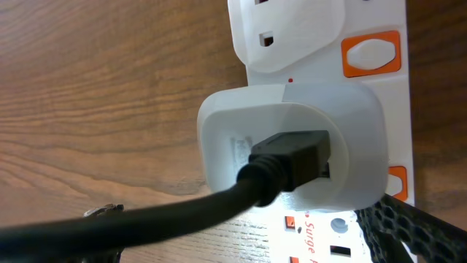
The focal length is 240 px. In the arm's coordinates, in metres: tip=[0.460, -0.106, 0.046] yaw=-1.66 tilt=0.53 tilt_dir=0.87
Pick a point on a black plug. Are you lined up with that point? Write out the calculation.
Black plug: pixel (289, 157)
Going straight down, the gripper lands at: (271, 176)
Offset right in the picture ~ 0.030 m
Offset up in the picture ~ 0.036 m
Picture right, in the arm's axes = (cos(yaw), sin(yaw)) = (cos(-1.66), sin(-1.66)) = (-0.089, -0.996)
Picture up, in the arm's axes = (-sin(yaw), cos(yaw)) = (0.996, -0.089)
Move = offset right * picture right + offset up * picture up = 0.030 * (-0.089, -0.996) + 0.036 * (0.996, -0.089) = (0.033, -0.033) m
Target = tip + move = (0.460, -0.106) + (0.033, -0.033) = (0.493, -0.139) m
Length of the move = sqrt(0.033**2 + (-0.033)**2) = 0.047 m
Lined up (within 0.02 m)? 0.047 >= 0.02, so no
